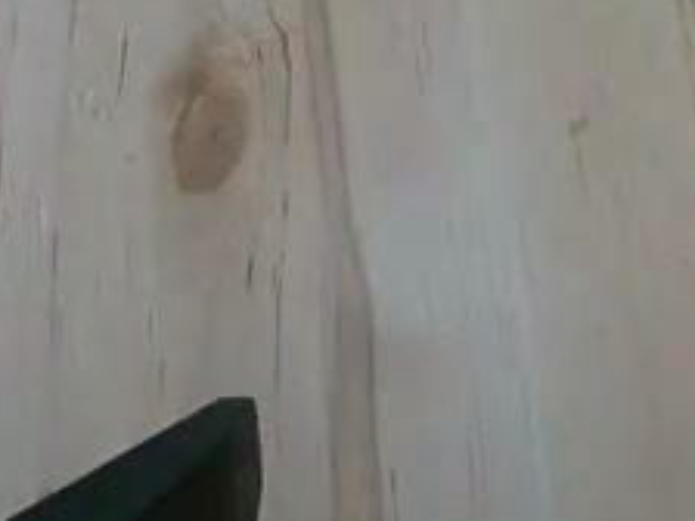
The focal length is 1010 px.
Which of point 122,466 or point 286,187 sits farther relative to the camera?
point 286,187

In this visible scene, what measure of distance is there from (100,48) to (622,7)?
12.3cm

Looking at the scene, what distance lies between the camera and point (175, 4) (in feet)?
0.806

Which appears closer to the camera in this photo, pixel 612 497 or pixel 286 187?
pixel 612 497

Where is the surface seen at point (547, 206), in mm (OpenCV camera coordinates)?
(44, -12, 218)

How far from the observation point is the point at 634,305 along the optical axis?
208mm

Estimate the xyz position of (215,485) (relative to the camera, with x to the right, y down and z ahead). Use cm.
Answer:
(-1.2, 2.0, 9.1)

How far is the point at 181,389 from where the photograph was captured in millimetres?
211

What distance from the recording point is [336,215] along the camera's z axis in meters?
0.222

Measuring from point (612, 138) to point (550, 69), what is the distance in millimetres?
22

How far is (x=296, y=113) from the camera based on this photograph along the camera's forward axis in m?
0.232

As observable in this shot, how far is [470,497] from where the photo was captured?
0.646 ft

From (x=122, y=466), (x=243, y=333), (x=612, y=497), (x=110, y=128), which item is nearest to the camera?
(x=122, y=466)

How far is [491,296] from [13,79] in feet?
0.400

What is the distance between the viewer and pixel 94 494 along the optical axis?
0.083 metres

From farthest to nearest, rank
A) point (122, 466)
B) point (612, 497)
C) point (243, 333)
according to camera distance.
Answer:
point (243, 333) → point (612, 497) → point (122, 466)

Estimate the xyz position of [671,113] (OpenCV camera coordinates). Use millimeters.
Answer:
(74, -33, 223)

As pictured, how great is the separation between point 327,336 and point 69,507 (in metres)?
0.133

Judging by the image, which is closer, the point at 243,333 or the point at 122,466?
the point at 122,466

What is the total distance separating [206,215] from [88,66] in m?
0.049

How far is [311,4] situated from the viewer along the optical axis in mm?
242

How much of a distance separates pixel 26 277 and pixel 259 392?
0.189ft

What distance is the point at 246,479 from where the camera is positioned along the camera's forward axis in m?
0.102
